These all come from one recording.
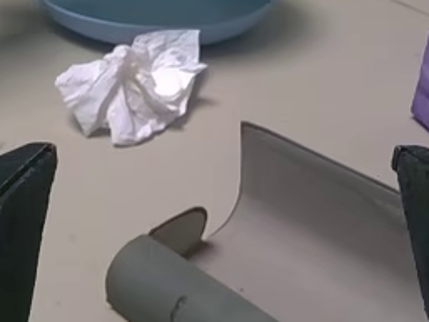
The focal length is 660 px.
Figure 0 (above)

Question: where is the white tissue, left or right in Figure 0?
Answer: Left.

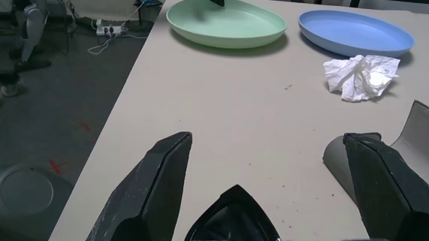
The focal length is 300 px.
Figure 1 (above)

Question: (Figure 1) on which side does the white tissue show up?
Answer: Right.

